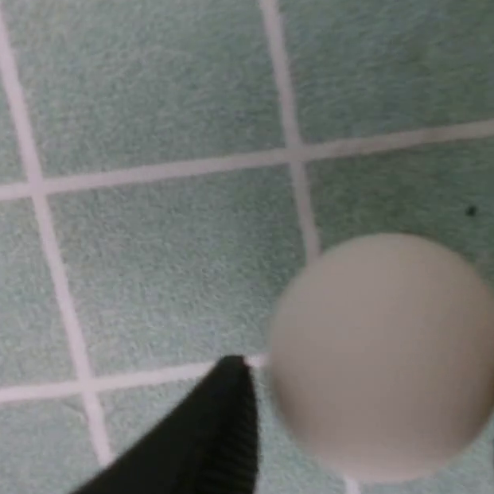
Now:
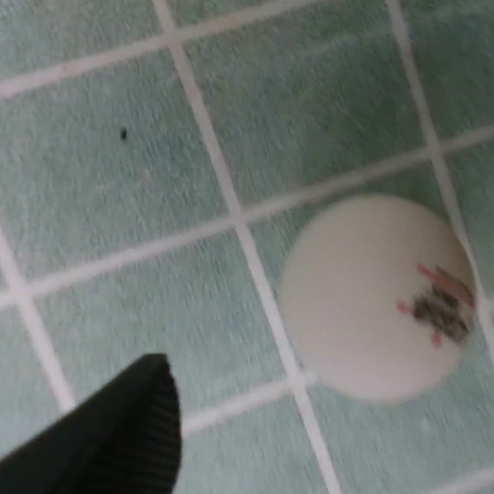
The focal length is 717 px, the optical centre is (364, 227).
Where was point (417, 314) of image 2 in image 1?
out of view
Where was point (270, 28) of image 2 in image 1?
out of view
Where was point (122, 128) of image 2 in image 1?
[472, 204]
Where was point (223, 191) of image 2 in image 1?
out of view
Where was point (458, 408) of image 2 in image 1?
out of view
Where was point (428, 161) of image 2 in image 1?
out of view
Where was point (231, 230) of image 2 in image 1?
out of view
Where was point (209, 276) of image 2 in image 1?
out of view
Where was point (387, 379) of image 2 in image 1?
out of view
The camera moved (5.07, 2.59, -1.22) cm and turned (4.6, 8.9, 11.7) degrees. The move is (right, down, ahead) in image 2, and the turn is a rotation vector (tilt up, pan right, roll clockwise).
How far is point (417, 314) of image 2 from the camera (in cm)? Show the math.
Match in image 1: out of view, so can't triangulate
Estimated depth ≈ 12.9 cm
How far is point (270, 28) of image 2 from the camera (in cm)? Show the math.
Match in image 1: out of view, so can't triangulate
Estimated depth ≈ 15.6 cm
